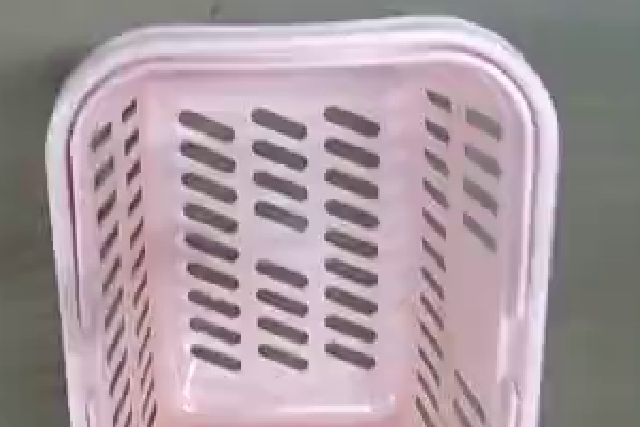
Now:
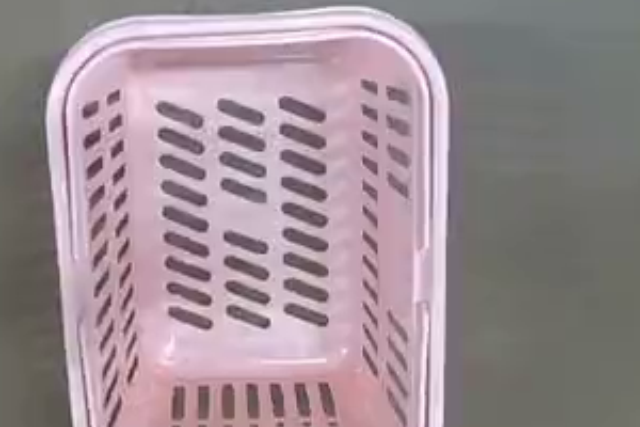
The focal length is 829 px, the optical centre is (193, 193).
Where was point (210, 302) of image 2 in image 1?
[238, 340]
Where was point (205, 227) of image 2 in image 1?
[235, 256]
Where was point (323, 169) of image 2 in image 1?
[375, 192]
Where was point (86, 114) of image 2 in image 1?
[96, 143]
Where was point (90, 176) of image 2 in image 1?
[102, 216]
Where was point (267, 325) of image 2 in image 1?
[305, 367]
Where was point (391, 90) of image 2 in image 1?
[474, 115]
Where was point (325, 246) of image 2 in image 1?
[374, 280]
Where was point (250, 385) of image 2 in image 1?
out of view
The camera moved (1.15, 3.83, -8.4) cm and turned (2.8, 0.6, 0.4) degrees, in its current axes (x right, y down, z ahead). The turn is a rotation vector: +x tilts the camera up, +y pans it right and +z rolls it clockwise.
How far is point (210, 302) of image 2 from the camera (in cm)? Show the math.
In image 1: (238, 340)
Lens distortion: small
Without the rotation = (238, 340) rotated by (-2.8, -0.6, -0.4) degrees = (231, 382)
Shift in y = 382 - 302 = 80 px
Pixels from centre = 382 - 193 = 189 px
Depth = (focal length * move down - pixels from centre * move ahead) / shift = (829 * 3.83 - 189 * (-8.4)) / 80 = (3175.07 - (-1587.6)) / 80 = 4762.67 / 80 = 59.5 cm
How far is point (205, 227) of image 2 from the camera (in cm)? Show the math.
In image 1: (235, 256)
Lens distortion: small
Without the rotation = (235, 256) rotated by (-2.8, -0.6, -0.4) degrees = (227, 297)
Shift in y = 297 - 227 = 70 px
Pixels from centre = 297 - 193 = 104 px
Depth = (focal length * move down - pixels from centre * move ahead) / shift = (829 * 3.83 - 104 * (-8.4)) / 70 = (3175.07 - (-873.6)) / 70 = 4048.67 / 70 = 57.8 cm
